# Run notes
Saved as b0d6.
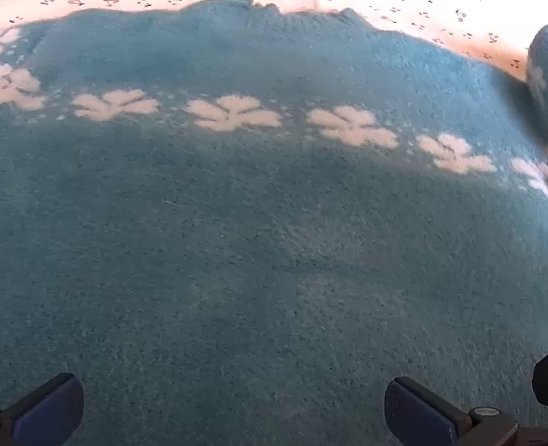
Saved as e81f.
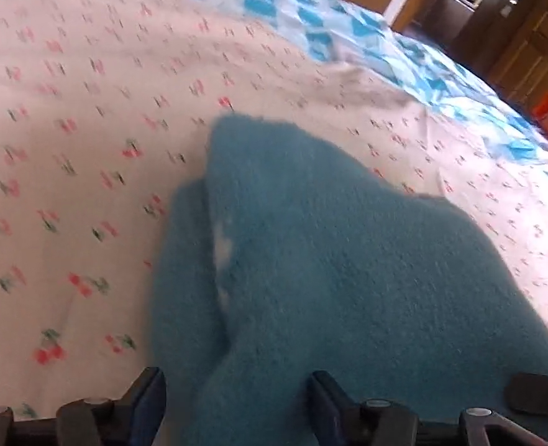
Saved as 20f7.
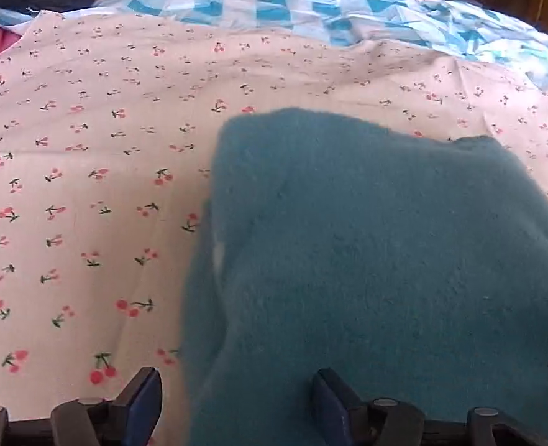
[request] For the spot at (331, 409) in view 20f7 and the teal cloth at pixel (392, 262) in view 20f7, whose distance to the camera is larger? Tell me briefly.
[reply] It's the teal cloth at pixel (392, 262) in view 20f7.
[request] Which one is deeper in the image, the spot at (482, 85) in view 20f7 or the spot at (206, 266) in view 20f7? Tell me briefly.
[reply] The spot at (482, 85) in view 20f7, it's more distant.
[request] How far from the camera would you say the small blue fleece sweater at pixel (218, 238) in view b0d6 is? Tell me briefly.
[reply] Roughly 201 mm from the viewpoint.
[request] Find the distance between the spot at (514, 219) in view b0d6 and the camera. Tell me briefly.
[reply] Somewhere near 248 mm.
